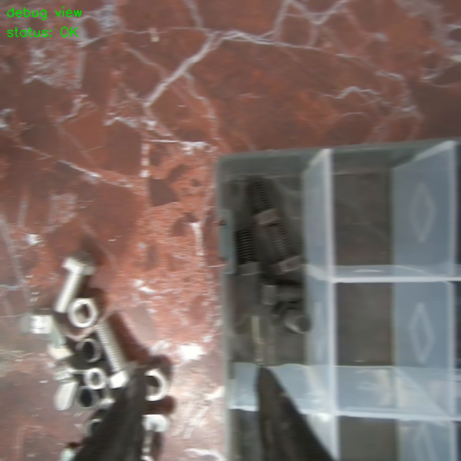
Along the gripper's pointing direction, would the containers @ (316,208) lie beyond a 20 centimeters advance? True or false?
False.
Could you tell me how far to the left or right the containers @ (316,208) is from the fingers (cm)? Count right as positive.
8.0
